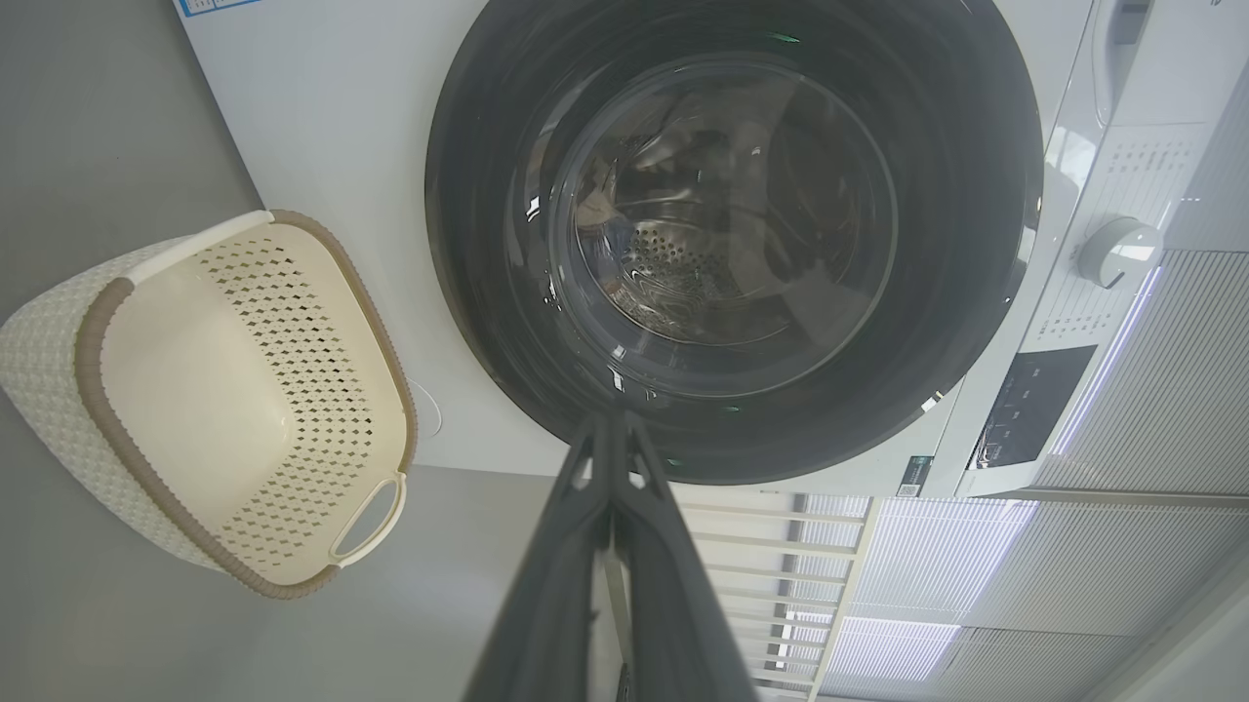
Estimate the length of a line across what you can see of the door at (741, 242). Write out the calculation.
Physical size: about 45.9 cm
Edges: (430, 242), (1018, 242)
Size in the image = 1018 - 430 = 588 px
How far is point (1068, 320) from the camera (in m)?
0.43
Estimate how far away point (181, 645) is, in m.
0.42
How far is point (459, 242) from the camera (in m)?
0.41
